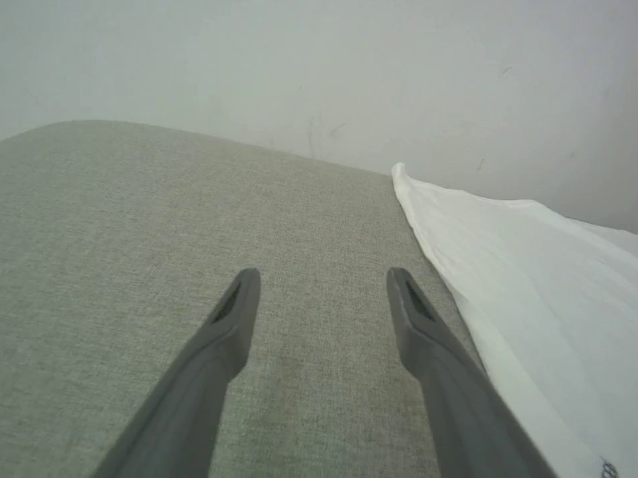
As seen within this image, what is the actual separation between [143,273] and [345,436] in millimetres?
131

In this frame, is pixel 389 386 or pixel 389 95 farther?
pixel 389 95

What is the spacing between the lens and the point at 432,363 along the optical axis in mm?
71

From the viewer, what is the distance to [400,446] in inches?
5.07

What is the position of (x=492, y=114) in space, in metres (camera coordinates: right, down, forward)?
(0.230, -0.166, 0.419)

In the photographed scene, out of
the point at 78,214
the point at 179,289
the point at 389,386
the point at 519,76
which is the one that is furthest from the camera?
the point at 519,76

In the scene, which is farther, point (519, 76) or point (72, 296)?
point (519, 76)

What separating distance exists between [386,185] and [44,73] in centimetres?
47.9

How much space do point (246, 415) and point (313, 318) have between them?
0.06 meters

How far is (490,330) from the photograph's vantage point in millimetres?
168

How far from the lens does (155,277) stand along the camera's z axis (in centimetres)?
18.0

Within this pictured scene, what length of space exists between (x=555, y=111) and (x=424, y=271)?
0.37 meters

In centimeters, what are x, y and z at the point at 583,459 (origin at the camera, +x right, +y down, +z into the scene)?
(10.6, 8.9, 12.3)

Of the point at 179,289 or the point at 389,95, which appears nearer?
the point at 179,289

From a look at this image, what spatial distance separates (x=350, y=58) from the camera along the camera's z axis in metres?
0.39

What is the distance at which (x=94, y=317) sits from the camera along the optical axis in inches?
6.18

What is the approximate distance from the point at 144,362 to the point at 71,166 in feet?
0.67

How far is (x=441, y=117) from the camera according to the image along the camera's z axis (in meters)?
0.43

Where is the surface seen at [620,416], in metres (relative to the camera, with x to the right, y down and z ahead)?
(0.142, 0.084, 0.144)

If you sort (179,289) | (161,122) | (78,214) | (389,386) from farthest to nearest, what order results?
(161,122), (78,214), (179,289), (389,386)

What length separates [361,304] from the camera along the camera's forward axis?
0.18 meters

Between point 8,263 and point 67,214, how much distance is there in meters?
0.05

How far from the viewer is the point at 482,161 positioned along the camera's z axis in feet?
1.51
